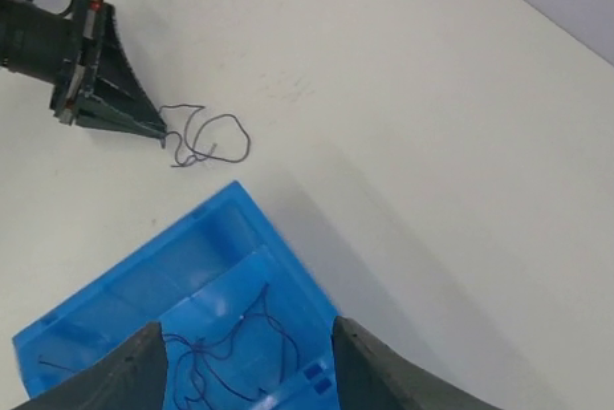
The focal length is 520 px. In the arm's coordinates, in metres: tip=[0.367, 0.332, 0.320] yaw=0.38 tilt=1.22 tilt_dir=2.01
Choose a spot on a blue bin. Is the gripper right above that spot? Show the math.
Blue bin: at (244, 316)
Spot straight below the gripper: (300, 395)
Gap right in the picture ≈ -0.056 m
Gap up in the picture ≈ 0.078 m
Picture right, in the arm's axes = (cos(yaw), sin(yaw)) = (cos(0.38), sin(0.38)) = (0.929, 0.371)
Picture up, in the arm's axes = (-sin(yaw), cos(yaw)) = (-0.371, 0.929)
Move = gap right × picture right + gap up × picture up = -0.056 × (0.929, 0.371) + 0.078 × (-0.371, 0.929) = (-0.081, 0.052) m
New position = tip + move = (0.367, 0.332) + (-0.081, 0.052) = (0.286, 0.384) m
Distance to move = √((-0.081)² + 0.052²) = 0.096 m
Lined up (within 0.02 m)? 0.096 ≥ 0.02, so no
